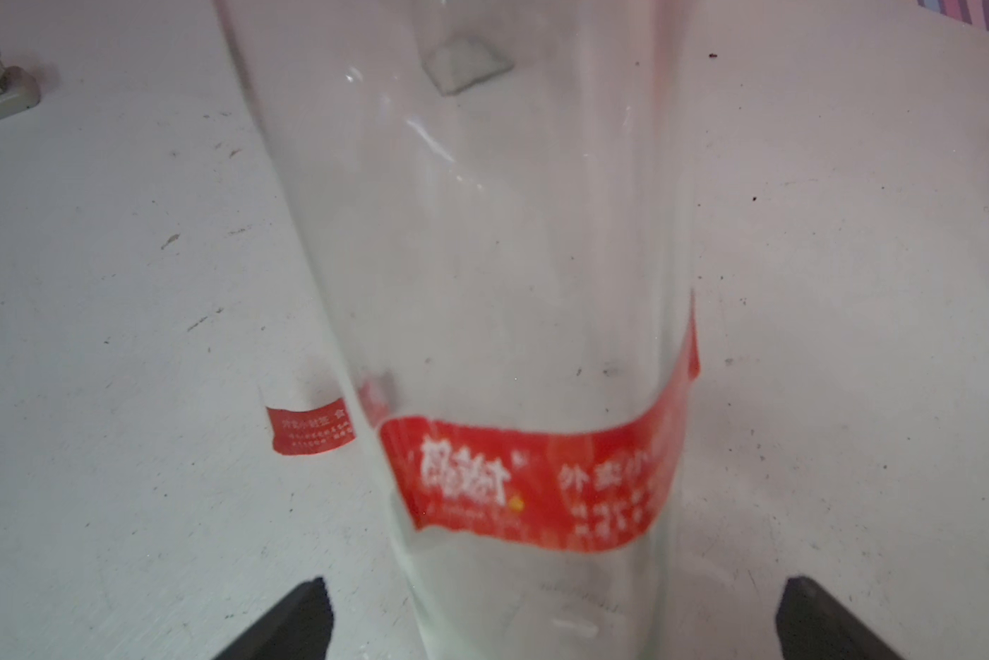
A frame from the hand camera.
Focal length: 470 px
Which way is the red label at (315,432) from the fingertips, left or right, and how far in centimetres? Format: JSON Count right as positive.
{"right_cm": -10.9}
